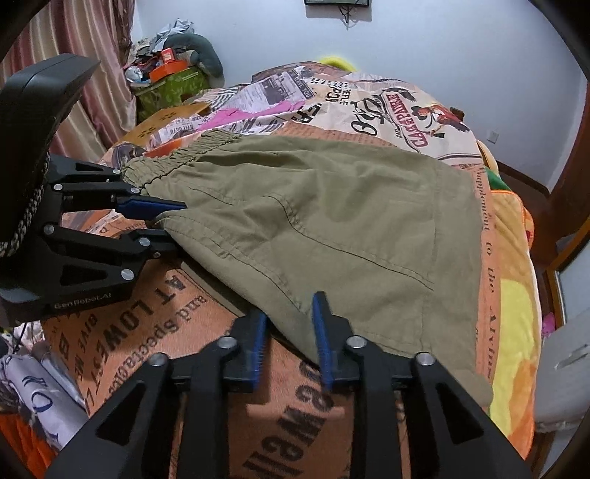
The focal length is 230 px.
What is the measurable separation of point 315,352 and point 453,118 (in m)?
0.596

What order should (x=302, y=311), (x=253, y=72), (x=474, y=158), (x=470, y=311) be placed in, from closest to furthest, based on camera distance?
(x=302, y=311) < (x=470, y=311) < (x=474, y=158) < (x=253, y=72)

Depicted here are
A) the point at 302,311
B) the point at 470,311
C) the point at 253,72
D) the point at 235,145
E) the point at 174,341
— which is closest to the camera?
the point at 174,341

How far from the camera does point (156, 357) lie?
0.066 metres

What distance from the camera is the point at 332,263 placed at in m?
0.152

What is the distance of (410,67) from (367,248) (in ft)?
5.150

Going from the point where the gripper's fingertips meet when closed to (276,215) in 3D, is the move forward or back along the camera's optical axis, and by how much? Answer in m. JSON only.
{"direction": "forward", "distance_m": 0.036}

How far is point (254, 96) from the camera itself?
62.0 cm

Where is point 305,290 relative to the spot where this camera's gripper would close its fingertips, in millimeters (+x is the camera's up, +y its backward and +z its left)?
(9, -4, -9)

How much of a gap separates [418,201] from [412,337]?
154 millimetres

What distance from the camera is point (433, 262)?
0.166 metres

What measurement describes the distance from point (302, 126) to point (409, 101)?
32.1cm

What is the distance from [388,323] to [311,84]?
712 millimetres

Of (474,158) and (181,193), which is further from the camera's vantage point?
(474,158)

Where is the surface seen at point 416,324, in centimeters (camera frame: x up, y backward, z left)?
(-5.4, -13.1, -8.7)

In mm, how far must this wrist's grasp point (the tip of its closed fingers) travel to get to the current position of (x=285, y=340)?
22

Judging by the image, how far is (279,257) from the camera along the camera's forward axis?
5.73 inches

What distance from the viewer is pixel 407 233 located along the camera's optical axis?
0.599 feet

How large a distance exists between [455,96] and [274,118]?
1.483 metres

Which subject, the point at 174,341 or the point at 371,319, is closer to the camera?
the point at 174,341

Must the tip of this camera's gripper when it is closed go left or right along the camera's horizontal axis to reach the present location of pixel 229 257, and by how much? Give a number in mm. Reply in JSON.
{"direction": "left", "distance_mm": 36}

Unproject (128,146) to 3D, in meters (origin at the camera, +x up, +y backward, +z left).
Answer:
(0.215, -0.374, 0.351)

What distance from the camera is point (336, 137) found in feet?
1.263

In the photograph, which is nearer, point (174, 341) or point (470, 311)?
point (174, 341)

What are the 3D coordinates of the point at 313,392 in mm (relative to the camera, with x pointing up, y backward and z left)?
(-71, -93, -12)

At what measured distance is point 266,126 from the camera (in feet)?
1.383

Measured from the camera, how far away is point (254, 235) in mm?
149
